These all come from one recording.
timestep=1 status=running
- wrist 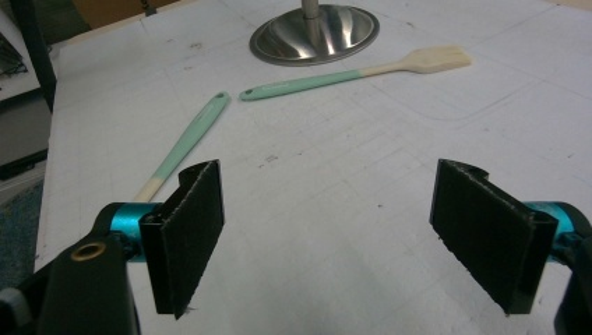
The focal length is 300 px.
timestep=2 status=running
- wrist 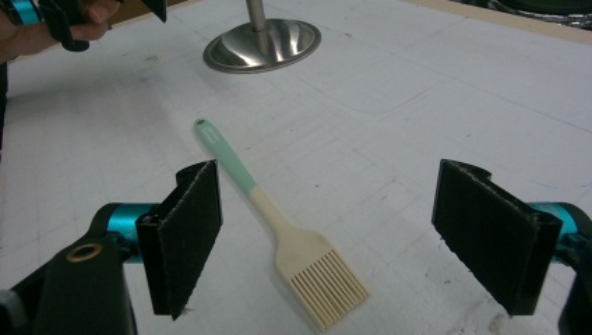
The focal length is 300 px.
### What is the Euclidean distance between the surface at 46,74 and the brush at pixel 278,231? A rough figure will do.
about 42 centimeters

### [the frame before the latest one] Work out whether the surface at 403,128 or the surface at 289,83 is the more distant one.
the surface at 289,83

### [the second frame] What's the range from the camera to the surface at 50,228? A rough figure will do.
about 21 centimeters

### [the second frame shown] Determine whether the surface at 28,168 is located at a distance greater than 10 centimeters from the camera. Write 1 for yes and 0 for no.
1

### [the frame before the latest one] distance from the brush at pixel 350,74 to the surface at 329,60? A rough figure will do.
about 4 centimeters

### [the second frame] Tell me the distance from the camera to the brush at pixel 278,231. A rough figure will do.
about 18 centimeters

